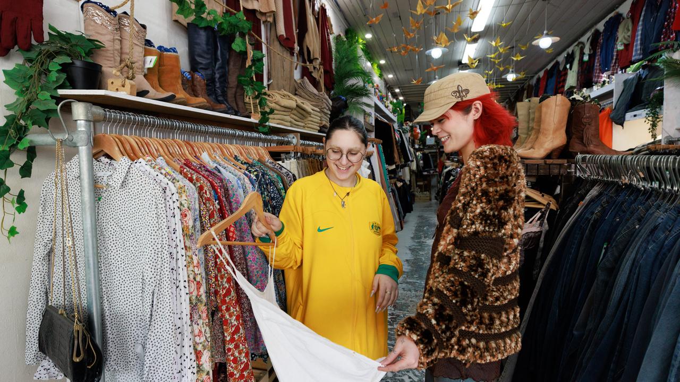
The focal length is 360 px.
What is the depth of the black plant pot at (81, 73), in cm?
145.1
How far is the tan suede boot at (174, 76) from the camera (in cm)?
202.9
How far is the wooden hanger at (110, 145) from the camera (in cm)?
151.6
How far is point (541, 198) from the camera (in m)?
1.99
